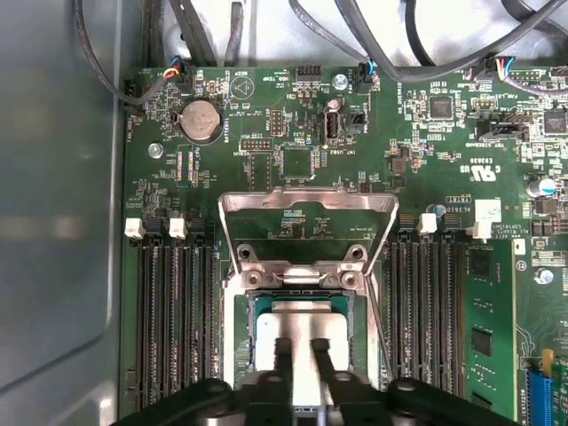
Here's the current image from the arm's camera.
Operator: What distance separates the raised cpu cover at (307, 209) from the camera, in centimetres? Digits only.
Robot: 17.7
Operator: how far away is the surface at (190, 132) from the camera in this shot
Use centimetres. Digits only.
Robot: 17.5
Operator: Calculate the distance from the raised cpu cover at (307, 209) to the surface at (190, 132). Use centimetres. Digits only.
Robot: 7.0
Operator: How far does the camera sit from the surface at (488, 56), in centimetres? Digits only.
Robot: 17.2
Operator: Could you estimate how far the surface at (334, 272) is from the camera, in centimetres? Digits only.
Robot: 17.0
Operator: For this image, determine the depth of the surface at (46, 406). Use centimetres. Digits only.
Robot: 12.6
